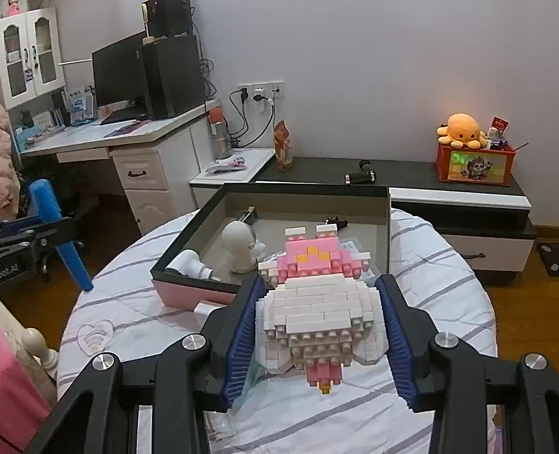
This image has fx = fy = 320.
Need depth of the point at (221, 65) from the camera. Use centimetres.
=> 143.0 centimetres
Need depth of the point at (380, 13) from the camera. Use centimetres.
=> 105.2 centimetres
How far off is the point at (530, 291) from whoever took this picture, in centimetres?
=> 104.6 centimetres
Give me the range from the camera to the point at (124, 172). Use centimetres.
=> 130.2 centimetres
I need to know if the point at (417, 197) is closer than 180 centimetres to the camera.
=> yes
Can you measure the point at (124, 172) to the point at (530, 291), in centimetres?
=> 190.1 centimetres
